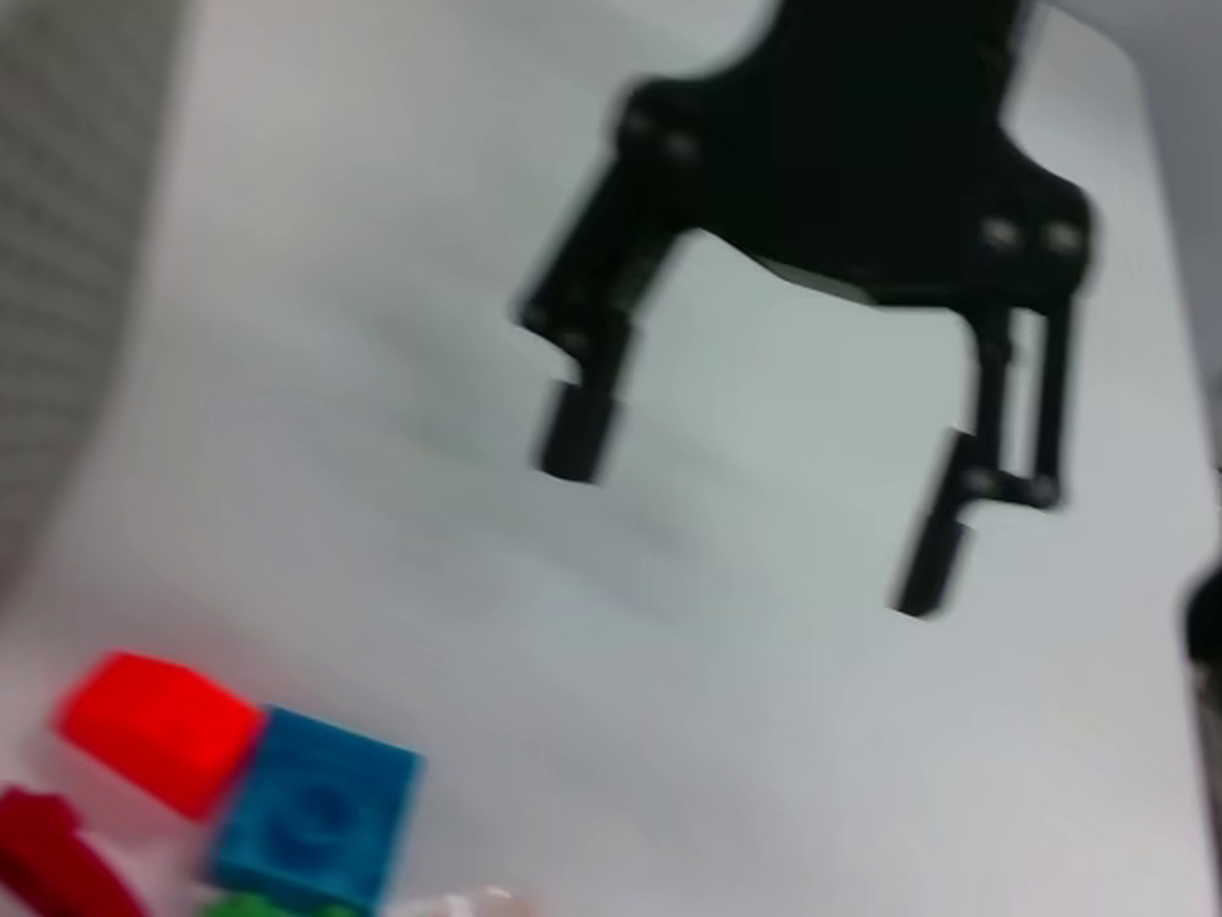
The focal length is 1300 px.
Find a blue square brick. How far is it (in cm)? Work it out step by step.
Position in the image: (306, 836)
Edges: (236, 793), (393, 845)
Apparent size = sqrt((393 - 236)^2 + (845 - 793)^2) = 165 px
True size: about 3.0 cm
Depth = focal length * true size / apparent size = 1300 * 3.0 / 165 = 23.6 cm
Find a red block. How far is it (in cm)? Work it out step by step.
Position in the image: (149, 718)
Edges: (89, 677), (237, 772)
Apparent size = sqrt((237 - 89)^2 + (772 - 677)^2) = 176 px
True size: about 3.3 cm
Depth = focal length * true size / apparent size = 1300 * 3.3 / 176 = 24.4 cm
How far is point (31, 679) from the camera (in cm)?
25.0
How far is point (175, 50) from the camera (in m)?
0.225
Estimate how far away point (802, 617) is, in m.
0.338
